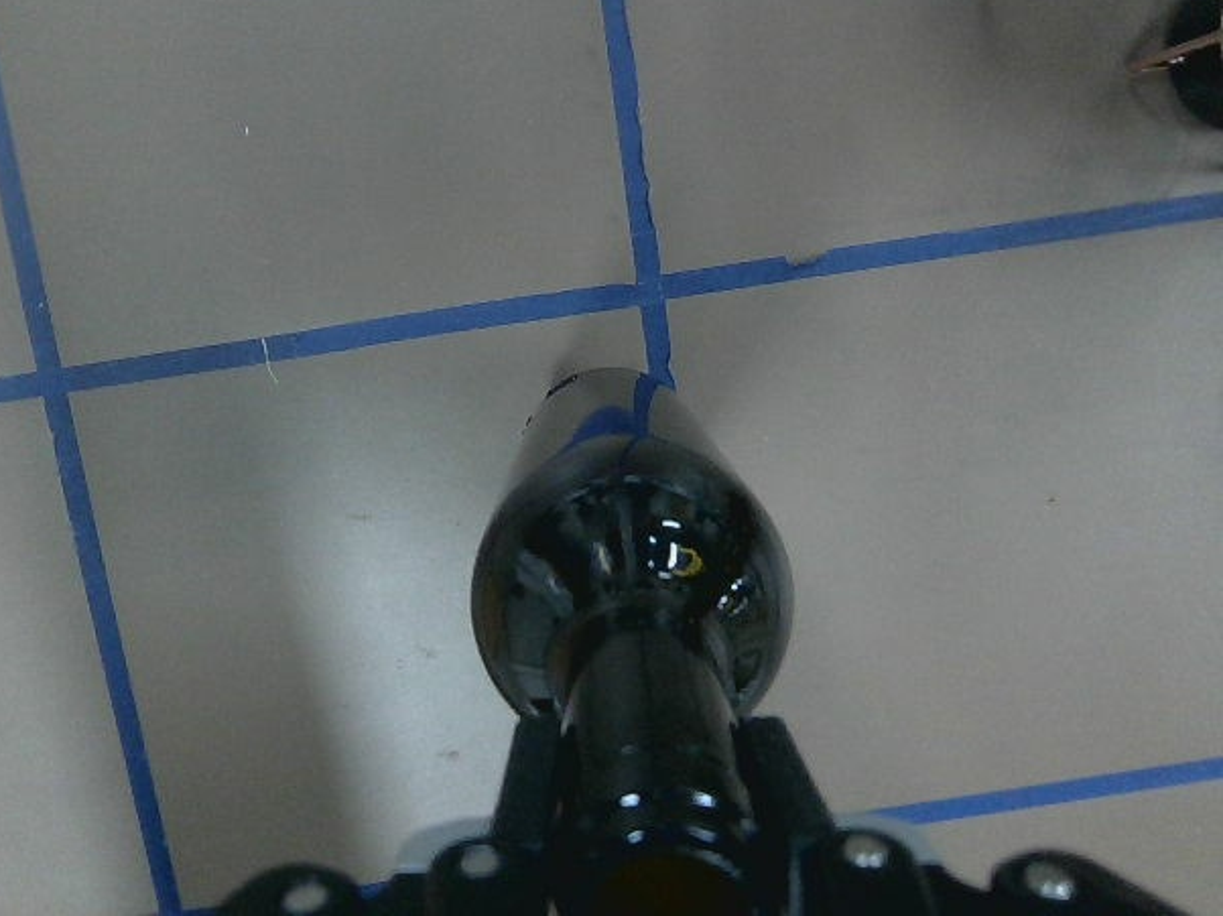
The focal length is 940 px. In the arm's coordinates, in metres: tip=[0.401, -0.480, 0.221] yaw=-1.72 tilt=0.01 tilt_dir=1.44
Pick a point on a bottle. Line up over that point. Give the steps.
Bottle: at (634, 592)
Where the gripper would land: (611, 519)
Gap right in the picture ≈ -0.001 m
Gap up in the picture ≈ 0.026 m (measured parallel to the ground, though from here the point appears below the landing spot)
Picture right, in the arm's axes = (cos(yaw), sin(yaw)) = (cos(-1.72), sin(-1.72)) = (-0.149, -0.989)
Picture up, in the arm's axes = (-sin(yaw), cos(yaw)) = (0.989, -0.149)
Move = gap right × picture right + gap up × picture up = -0.001 × (-0.149, -0.989) + 0.026 × (0.989, -0.149) = (0.026, -0.003) m
Target = tip + move = (0.401, -0.480) + (0.026, -0.003) = (0.427, -0.483) m
Distance to move = √(0.026² + (-0.003)²) = 0.026 m
Lined up before moving (within 0.02 m)? 0.026 ≥ 0.02, so no
